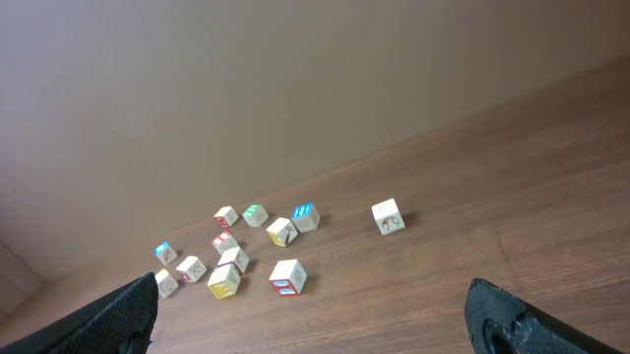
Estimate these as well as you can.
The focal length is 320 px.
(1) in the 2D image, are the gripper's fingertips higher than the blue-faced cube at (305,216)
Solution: No.
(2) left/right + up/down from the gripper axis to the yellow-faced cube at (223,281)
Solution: Shift 119 millimetres left and 232 millimetres down.
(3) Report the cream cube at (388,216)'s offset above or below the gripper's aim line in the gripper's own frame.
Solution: For the arm to point straight at the cream cube at (388,216), its up/down shift in the end effector's frame is 133 millimetres down.
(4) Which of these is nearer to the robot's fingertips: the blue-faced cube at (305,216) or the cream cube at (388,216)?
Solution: My pick is the cream cube.
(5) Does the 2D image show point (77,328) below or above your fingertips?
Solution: Point (77,328) appears below the fingertips in the 2D image.
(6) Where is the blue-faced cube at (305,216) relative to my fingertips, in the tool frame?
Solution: Move 12 millimetres left, 180 millimetres down and 334 millimetres forward.
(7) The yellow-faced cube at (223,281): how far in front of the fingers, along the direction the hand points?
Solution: It's 254 millimetres.
